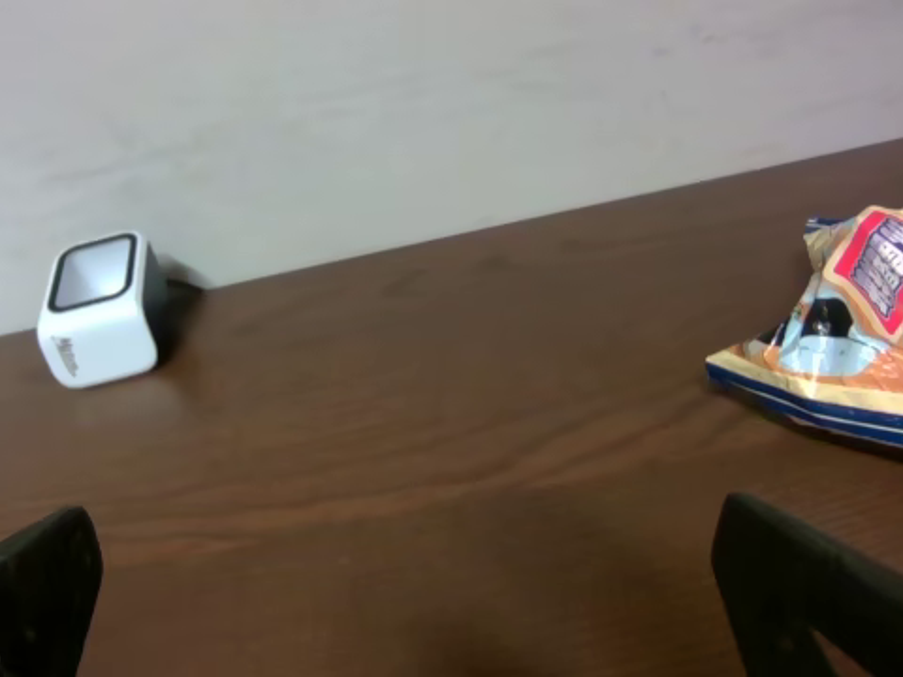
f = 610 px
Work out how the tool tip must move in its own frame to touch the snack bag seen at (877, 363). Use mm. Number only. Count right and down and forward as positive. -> +216, +52, +171
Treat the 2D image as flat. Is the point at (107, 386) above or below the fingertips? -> above
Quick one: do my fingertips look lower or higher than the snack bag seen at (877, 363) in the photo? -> lower
